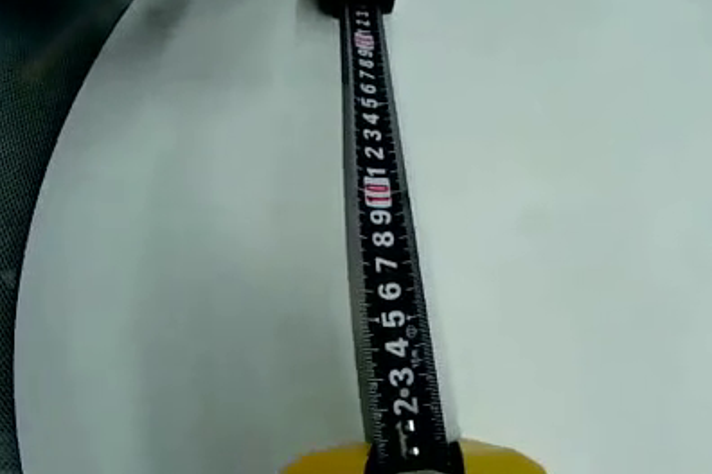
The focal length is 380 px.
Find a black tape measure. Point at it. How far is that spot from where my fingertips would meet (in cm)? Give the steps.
Where the fingertips would meet: at (412, 439), depth ≈ 12.5 cm
Black tape measure: at (394, 343), depth ≈ 12.1 cm
Forward = object depth − fingertip depth = 12.1 − 12.5 = -0.4 cm
Right of the fingertips ≈ -0.6 cm
Down from the fingertips ≈ -3.6 cm
Distance = √(forward² + right² + down²) = √((-0.4)² + (-0.6)² + (-3.6)²) = 3.7 cm
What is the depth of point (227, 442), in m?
0.126
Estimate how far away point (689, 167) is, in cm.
17.1
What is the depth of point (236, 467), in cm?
12.3
